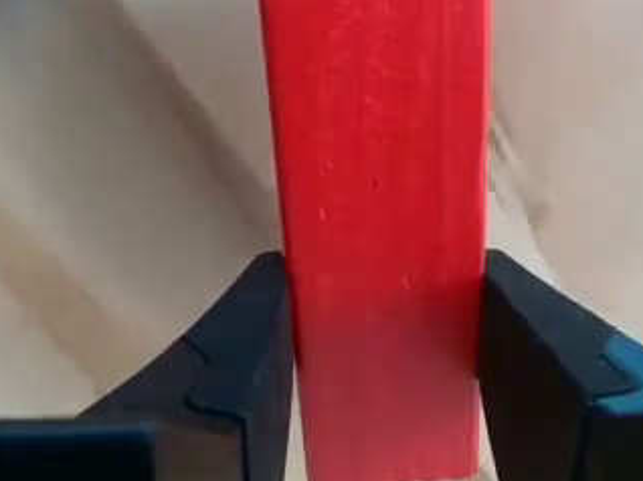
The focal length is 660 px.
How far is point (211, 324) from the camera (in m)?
0.080
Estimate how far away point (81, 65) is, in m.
0.118
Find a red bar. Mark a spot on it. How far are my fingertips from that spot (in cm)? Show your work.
Where the fingertips would meet: pixel (376, 282), depth ≈ 10.9 cm
Red bar: pixel (385, 188), depth ≈ 8.6 cm
Forward = object depth - fingertip depth = 8.6 - 10.9 = -2.3 cm
Right of the fingertips ≈ -0.1 cm
Down from the fingertips ≈ -1.6 cm
Straight-line distance = √(forward² + right² + down²) = √((-2.3)² + (-0.1)² + (-1.6)²) = 2.8 cm
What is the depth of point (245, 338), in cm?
7.6
